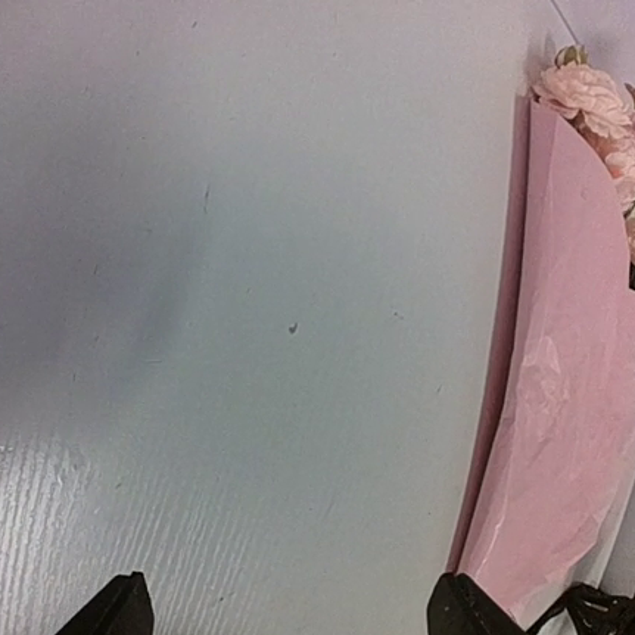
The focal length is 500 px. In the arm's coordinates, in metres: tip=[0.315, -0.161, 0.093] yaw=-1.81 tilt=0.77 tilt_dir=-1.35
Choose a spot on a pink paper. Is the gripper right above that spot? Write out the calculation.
Pink paper: at (569, 438)
Spot straight below the gripper: (125, 470)
Error right in the image ≈ 0.296 m
Error up in the image ≈ -0.046 m (measured parallel to the ground, though from here the point appears above the landing spot)
Image right, in the arm's axes = (cos(yaw), sin(yaw)) = (cos(-1.81), sin(-1.81)) = (-0.237, -0.972)
Image up, in the arm's axes = (-sin(yaw), cos(yaw)) = (0.972, -0.237)
Move = error right · image right + error up · image up = 0.296 · (-0.237, -0.972) + (-0.046) · (0.972, -0.237) = (-0.115, -0.277) m
Goal = tip + move = (0.315, -0.161) + (-0.115, -0.277) = (0.200, -0.438) m
Length of the move = √((-0.115)² + (-0.277)²) = 0.300 m
Lined up (within 0.02 m)? 0.300 ≥ 0.02, so no
